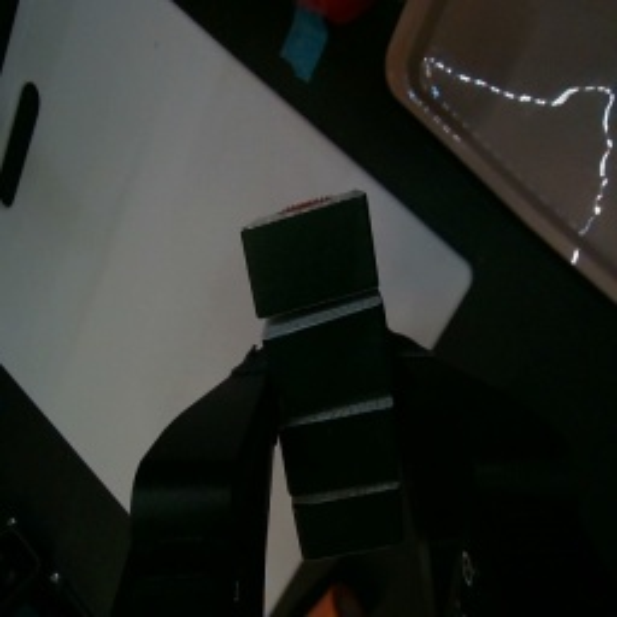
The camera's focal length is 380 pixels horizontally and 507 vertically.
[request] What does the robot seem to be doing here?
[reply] Gripping a row of dark blocks
[request] Depth of point (51,582) from the viewer? Measure in inches. Tell me briefly.
[reply] Close to 13.2 in.
[request] Estimate how far from the lens the spot at (321,365) is. Measure in inches. Tell me briefly.
[reply] Close to 4.1 in.
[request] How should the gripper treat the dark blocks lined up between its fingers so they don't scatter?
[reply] Keep a steady, even grip
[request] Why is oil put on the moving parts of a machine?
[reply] Oil reduces friction, so the parts move smoothly and wear out more slowly.
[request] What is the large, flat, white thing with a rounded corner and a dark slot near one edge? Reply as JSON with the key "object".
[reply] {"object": "cutting board"}
